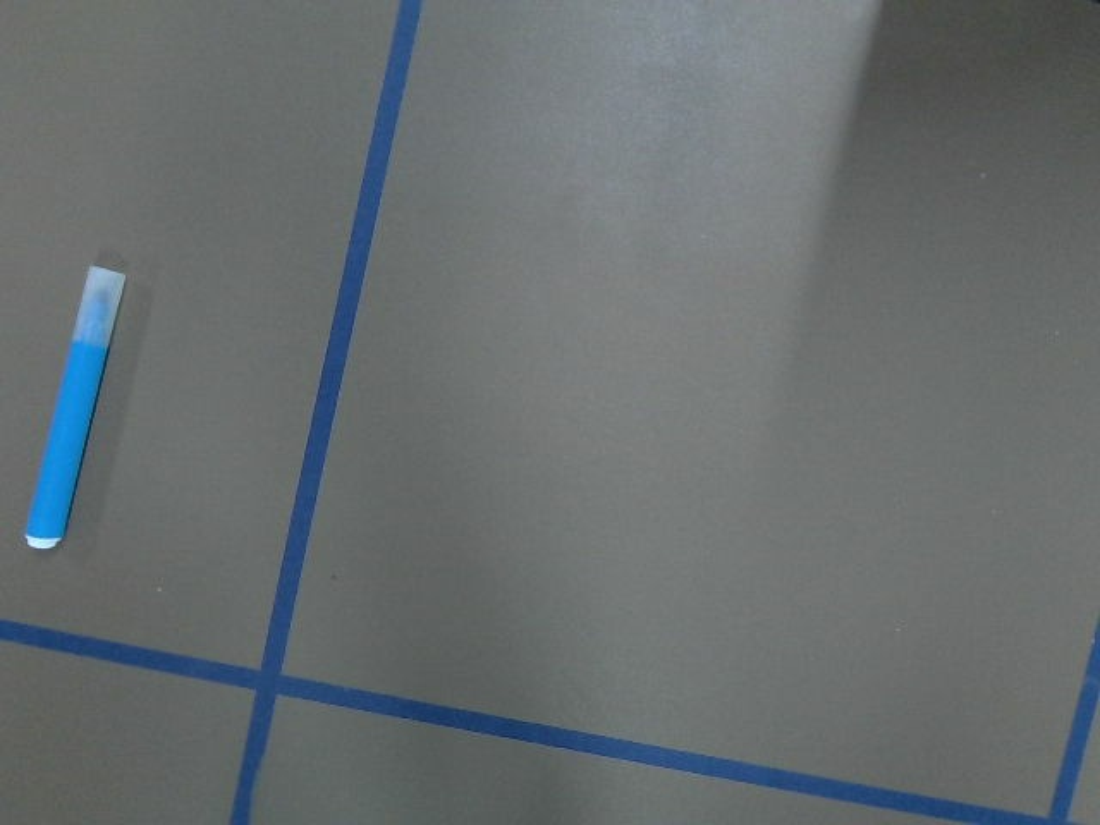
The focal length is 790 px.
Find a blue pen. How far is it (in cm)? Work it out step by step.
Position in the image: (74, 415)
Edge pixels: (41, 548), (108, 271)
Span in pixels = √((108 − 41)² + (548 − 271)²) = 285 px
True span ≈ 13.2 cm
Depth = focal length × true span / span in pixels = 790 × 13.2 / 285 = 36.6 cm
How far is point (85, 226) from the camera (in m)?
0.370
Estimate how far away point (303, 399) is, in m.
0.377
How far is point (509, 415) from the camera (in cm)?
38.0
